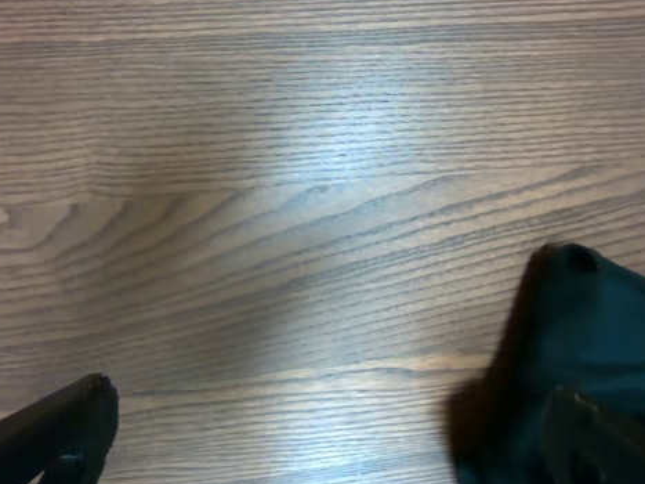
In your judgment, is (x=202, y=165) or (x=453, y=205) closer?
(x=202, y=165)

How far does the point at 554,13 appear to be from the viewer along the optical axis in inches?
11.11

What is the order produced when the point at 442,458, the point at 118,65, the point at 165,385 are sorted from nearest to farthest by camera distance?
the point at 118,65 → the point at 165,385 → the point at 442,458

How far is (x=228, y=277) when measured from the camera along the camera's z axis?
28.1 cm

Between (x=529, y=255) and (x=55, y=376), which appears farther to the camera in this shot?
(x=529, y=255)

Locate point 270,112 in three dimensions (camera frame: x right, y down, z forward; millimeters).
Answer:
(-31, -78, 271)

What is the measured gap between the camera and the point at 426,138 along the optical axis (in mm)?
284

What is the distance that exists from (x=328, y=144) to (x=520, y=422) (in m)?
0.22

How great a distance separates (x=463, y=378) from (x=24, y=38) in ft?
1.12

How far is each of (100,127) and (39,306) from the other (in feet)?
0.37

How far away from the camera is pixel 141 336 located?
0.28 meters

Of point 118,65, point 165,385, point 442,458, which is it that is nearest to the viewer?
point 118,65

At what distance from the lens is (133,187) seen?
26.7 centimetres

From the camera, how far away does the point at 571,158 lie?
297mm

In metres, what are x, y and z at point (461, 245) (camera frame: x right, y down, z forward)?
(0.093, 0.002, 0.296)

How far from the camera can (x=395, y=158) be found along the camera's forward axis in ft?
0.93

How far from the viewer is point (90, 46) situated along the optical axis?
0.25m

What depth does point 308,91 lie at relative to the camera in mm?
272

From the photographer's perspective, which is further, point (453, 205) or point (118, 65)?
point (453, 205)

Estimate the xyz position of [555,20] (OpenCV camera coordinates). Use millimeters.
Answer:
(150, -143, 283)

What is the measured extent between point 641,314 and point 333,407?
0.21 meters

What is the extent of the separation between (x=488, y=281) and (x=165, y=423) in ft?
0.76

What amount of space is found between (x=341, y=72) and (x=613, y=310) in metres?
0.23
